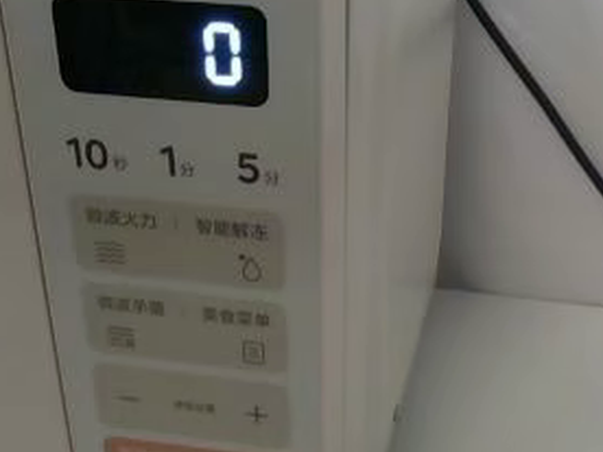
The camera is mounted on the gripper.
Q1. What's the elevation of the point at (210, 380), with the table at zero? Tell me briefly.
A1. Its height is 12.9 cm.

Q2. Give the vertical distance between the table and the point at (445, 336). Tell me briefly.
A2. It's 0.0 cm up.

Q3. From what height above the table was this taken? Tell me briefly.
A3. It's 27.6 cm up.

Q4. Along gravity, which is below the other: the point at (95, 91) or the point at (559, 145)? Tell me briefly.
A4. It's the point at (559, 145).

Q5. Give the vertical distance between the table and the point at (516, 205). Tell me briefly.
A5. Its height is 6.3 cm.

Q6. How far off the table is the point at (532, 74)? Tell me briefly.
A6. It's 14.8 cm up.

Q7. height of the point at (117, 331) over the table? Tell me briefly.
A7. It's 14.2 cm up.

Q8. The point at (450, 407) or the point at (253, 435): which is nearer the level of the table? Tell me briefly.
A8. The point at (450, 407) is lower.

